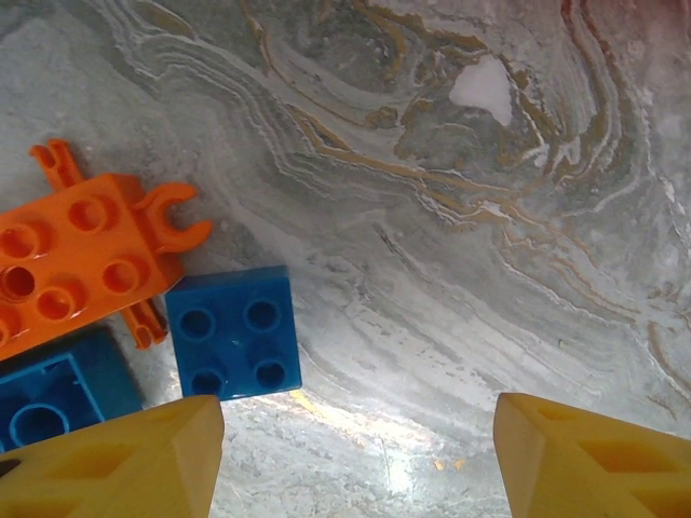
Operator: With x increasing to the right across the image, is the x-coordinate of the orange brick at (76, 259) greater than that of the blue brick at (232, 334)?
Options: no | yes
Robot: no
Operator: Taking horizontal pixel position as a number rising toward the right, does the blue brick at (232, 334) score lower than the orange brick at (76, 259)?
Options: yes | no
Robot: no
